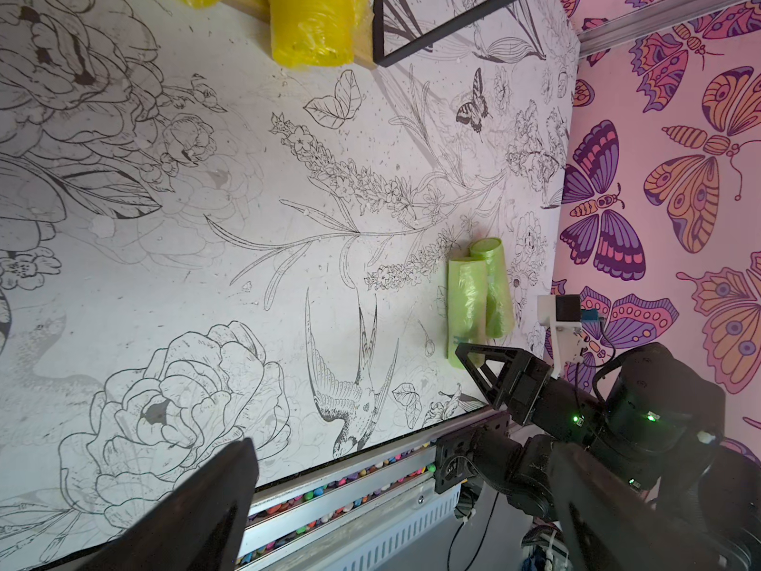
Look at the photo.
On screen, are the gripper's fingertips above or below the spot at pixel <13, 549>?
above

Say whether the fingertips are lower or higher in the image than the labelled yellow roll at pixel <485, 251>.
lower

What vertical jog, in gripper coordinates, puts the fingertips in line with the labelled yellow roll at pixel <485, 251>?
down: 74 mm

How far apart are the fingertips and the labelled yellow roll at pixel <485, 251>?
363 mm

